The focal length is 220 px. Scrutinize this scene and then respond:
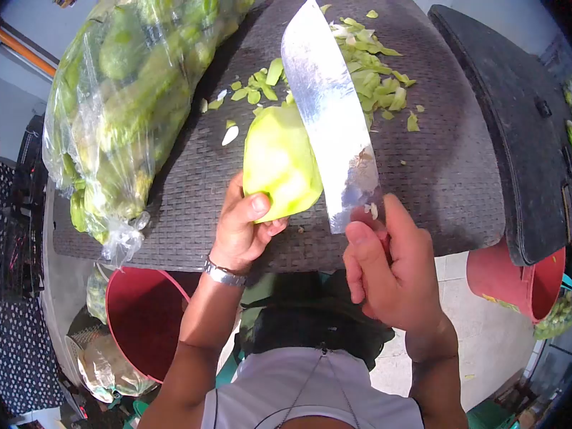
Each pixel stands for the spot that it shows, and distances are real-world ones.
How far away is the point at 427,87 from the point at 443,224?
0.867 ft

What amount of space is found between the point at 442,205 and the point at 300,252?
9.82 inches

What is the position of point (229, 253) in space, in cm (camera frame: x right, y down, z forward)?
(-6.6, 4.6, 25.0)

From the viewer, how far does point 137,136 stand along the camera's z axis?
0.757 feet

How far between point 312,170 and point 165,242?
1.004 feet

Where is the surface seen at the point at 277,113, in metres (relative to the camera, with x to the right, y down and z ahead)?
(-0.006, -0.078, 0.159)

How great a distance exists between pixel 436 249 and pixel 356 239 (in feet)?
0.786

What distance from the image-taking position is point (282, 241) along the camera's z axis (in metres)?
0.328

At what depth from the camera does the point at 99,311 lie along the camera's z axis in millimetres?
826

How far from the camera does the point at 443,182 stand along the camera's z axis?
0.301 meters

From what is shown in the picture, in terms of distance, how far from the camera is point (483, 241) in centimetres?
28.1

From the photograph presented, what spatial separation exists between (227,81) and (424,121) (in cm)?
37.9

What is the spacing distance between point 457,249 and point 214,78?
555 mm

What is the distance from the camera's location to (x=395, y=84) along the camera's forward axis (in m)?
0.321

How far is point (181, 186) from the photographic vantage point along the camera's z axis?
1.180ft

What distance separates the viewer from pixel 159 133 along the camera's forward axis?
11.01 inches

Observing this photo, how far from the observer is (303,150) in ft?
0.536

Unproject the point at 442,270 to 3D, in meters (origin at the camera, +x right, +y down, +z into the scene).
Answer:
(0.815, 0.290, 0.903)
